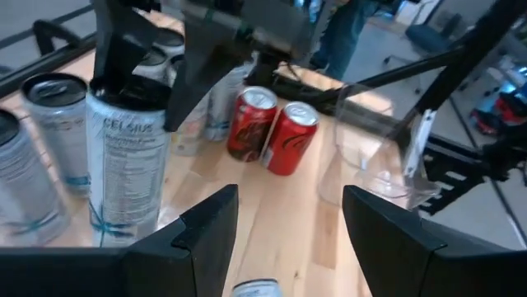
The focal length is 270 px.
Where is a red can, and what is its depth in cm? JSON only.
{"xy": [255, 106], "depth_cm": 39.1}
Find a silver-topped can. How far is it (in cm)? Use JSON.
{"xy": [34, 214], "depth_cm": 26.7}
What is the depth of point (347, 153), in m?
0.568
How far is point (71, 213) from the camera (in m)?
0.337
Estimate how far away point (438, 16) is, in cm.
303.0
